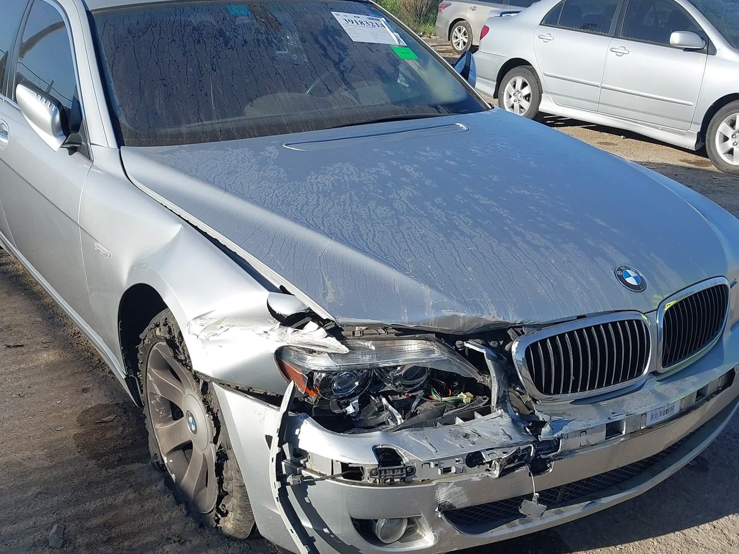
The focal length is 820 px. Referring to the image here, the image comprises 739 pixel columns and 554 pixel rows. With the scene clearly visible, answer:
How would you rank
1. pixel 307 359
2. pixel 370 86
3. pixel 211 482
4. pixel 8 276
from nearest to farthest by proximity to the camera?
pixel 307 359 → pixel 211 482 → pixel 370 86 → pixel 8 276

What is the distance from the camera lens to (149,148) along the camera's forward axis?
305 cm

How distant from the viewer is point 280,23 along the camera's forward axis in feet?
12.2

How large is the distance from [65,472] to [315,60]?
2.01 metres

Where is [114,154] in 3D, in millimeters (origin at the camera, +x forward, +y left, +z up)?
(2999, 945, 453)

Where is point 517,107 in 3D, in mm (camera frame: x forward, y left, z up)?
(9420, -1658, 1910)

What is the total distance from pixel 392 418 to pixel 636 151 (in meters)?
7.06

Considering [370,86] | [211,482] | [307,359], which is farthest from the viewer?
[370,86]

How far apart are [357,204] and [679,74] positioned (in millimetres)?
6083

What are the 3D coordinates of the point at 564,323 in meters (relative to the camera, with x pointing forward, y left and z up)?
(2.34, -0.54, -0.13)

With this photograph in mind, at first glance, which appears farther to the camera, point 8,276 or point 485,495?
point 8,276

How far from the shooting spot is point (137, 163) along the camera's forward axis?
2.95 meters

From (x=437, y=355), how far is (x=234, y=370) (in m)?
0.55

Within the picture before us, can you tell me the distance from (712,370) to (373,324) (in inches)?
46.5

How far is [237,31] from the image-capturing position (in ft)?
11.7

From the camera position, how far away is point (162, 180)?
284 cm

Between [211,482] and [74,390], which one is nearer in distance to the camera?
[211,482]

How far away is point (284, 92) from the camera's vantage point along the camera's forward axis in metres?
3.46

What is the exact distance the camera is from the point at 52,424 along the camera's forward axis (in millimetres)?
3413

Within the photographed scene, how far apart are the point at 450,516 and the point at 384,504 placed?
0.74 ft

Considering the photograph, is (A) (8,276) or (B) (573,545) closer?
(B) (573,545)

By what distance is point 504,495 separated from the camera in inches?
88.3

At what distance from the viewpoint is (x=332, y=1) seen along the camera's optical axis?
4.06 m
